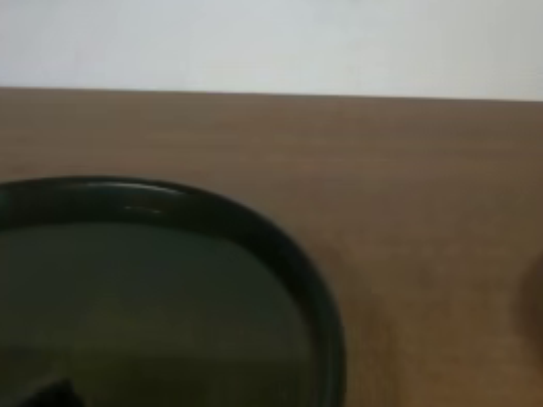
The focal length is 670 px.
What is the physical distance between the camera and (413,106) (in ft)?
1.997

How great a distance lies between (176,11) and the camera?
2.104ft

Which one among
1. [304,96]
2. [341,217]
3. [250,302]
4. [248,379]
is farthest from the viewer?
[304,96]

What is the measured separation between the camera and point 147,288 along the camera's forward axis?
0.413 meters

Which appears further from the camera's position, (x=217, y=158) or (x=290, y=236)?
(x=217, y=158)

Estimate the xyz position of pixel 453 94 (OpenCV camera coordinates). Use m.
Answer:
(0.173, -0.104, 0.617)

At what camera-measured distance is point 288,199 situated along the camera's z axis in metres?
0.486

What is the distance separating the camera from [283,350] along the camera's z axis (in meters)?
0.353

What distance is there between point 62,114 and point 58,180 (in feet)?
0.583

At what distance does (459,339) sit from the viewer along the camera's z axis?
1.133ft

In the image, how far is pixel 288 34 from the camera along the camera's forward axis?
0.627 metres

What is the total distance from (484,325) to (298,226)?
15.0 cm

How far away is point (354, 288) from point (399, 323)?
0.130 ft

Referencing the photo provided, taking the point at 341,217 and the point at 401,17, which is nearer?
the point at 341,217

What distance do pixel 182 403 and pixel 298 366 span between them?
0.056m

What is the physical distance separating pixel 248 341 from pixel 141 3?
398mm

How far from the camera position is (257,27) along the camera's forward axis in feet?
2.070

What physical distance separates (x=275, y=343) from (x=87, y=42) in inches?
16.99

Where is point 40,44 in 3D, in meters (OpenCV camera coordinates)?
(-0.219, -0.155, 0.693)

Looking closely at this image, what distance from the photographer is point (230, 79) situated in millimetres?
665

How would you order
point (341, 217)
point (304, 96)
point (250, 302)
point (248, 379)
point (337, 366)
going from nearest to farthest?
point (337, 366) < point (248, 379) < point (250, 302) < point (341, 217) < point (304, 96)

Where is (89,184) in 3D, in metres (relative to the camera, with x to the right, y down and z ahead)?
(-0.120, -0.014, 0.489)

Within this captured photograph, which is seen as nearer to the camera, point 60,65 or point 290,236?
point 290,236
